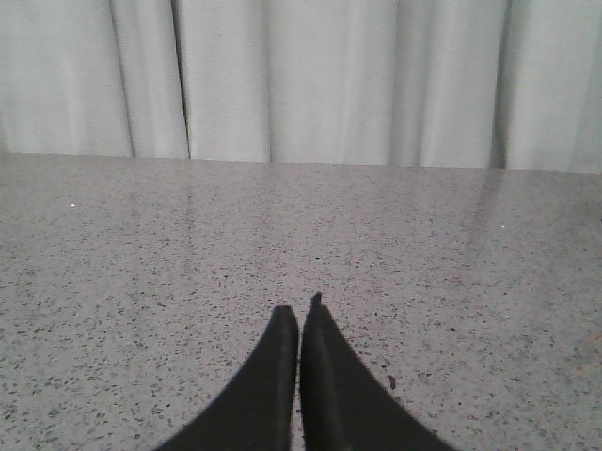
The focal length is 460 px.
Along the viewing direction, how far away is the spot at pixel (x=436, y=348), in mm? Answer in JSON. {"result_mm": 263}
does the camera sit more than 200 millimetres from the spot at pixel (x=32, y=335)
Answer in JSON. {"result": true}
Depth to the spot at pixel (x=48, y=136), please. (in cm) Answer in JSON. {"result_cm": 60.0}
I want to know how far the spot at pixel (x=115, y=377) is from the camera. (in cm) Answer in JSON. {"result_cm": 23.4}
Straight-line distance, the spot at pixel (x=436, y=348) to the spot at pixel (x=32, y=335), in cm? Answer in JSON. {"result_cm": 22.7}
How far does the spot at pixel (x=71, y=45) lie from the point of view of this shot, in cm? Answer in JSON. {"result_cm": 55.3}
